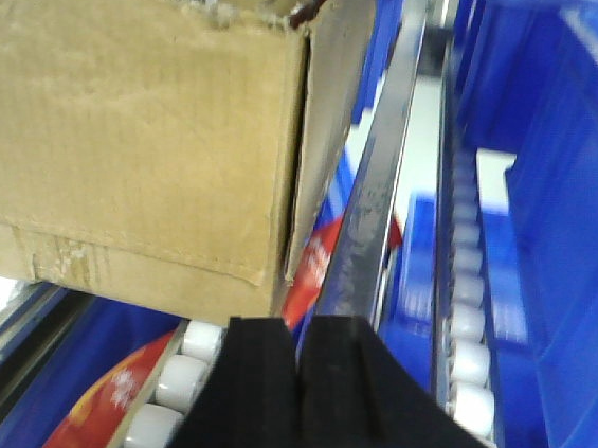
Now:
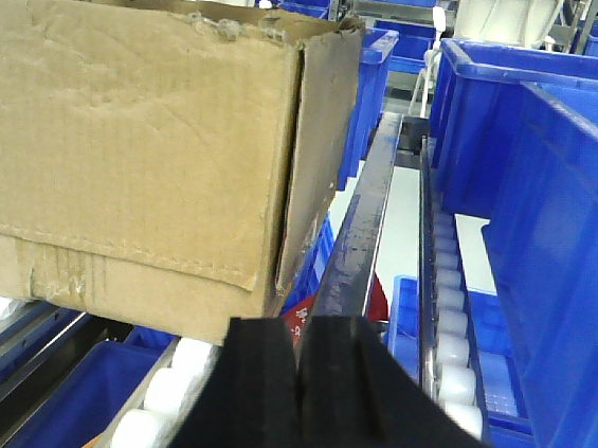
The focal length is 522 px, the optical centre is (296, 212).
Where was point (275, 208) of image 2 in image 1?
[282, 204]
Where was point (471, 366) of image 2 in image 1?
[486, 337]
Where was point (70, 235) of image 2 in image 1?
[67, 226]
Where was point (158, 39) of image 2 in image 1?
[139, 25]
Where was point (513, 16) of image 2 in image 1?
out of view
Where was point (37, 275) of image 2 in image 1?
[39, 261]
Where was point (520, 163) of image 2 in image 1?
[552, 111]
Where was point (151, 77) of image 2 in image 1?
[136, 68]
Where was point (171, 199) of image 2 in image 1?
[170, 195]
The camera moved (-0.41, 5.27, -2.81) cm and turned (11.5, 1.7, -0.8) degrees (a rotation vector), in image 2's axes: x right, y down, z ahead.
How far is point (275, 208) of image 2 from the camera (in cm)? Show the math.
In image 1: (282, 204)
Lens distortion: small
Without the rotation = (282, 204) rotated by (-11.5, -1.7, 0.8) degrees = (265, 310)
Shift in y = 310 − 208 = 102 px
Pixels from centre = 310 − 212 = 98 px
Depth = (focal length × move down − pixels from centre × move ahead) / shift = (522 × 5.27 − 98 × (-2.81)) / 102 = (2750.94 − (-275.38)) / 102 = 3026.32 / 102 = 29.7 cm
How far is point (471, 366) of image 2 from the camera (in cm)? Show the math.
In image 1: (486, 337)
Lens distortion: small
Without the rotation = (486, 337) rotated by (-11.5, -1.7, 0.8) degrees = (479, 456)
Shift in y = 456 − 366 = 90 px
Pixels from centre = 456 − 212 = 244 px
Depth = (focal length × move down − pixels from centre × move ahead) / shift = (522 × 5.27 − 244 × (-2.81)) / 90 = (2750.94 − (-685.64)) / 90 = 3436.58 / 90 = 38.2 cm
